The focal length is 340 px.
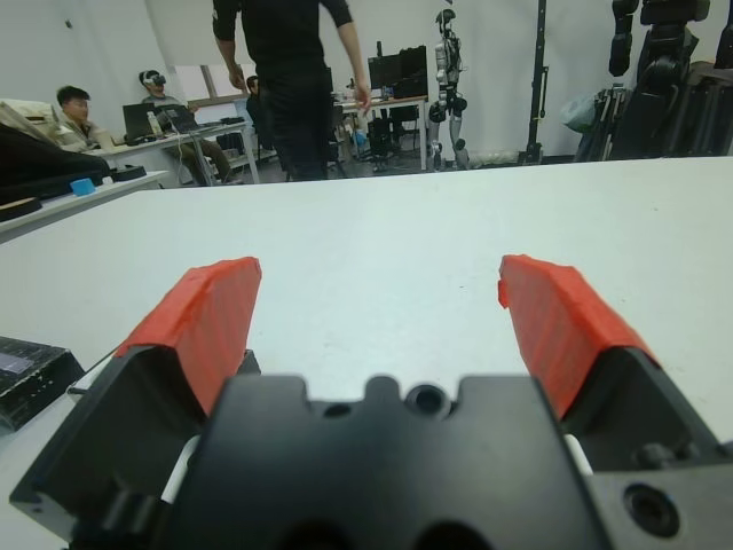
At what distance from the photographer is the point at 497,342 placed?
0.224 metres

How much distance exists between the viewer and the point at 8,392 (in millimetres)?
201

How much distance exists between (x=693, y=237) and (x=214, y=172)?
12.120 feet

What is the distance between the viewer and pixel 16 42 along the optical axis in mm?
2546

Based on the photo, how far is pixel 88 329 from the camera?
0.305 m

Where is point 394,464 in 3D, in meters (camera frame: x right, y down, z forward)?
(0.002, 0.024, 0.048)

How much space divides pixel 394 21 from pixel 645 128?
2.731m

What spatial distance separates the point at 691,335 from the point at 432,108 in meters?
2.992

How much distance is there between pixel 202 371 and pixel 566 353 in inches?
3.54

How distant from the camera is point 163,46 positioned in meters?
3.562

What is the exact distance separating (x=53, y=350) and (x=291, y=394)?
0.276m

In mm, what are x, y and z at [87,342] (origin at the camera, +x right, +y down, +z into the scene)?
(-246, 38, 287)

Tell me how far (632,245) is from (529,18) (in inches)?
132.87

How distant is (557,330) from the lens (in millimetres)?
90

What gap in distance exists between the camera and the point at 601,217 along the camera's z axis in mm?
384

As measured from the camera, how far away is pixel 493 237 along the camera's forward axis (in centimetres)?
37.1

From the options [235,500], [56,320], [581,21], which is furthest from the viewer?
[581,21]

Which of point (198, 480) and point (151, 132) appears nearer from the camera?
point (198, 480)

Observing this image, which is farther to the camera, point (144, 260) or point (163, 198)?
point (163, 198)

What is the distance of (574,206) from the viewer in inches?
16.59

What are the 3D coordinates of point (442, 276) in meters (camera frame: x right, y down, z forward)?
(0.059, -0.018, 0.309)

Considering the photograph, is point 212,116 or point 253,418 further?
point 212,116

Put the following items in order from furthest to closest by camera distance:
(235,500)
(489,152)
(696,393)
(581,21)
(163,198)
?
(489,152) > (581,21) > (163,198) > (696,393) > (235,500)
